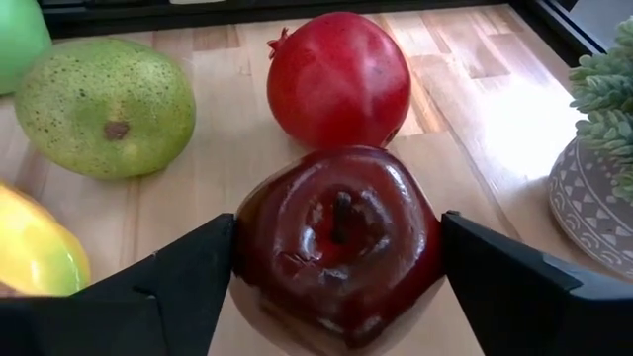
Question: Is a leftward move in the image the correct choice for getting from the dark red apple seen at (337, 232) to the green apple seen at (25, 36)?
a: no
b: yes
Answer: b

Question: Numbering them 1 and 2 from the left in this photo, which gets number 1, the dark red apple seen at (337, 232) or the yellow banana?
a: the yellow banana
b: the dark red apple
Answer: a

Question: If an object sitting exactly at the photo's centre swapped places with the yellow banana, which way would the yellow banana move, right or left?
a: right
b: left
Answer: a

Question: If each object's y is its pixel distance from the top edge of the image, which is nearer zero, the green apple seen at (25, 36) or the yellow banana?
a: the yellow banana
b: the green apple
Answer: b

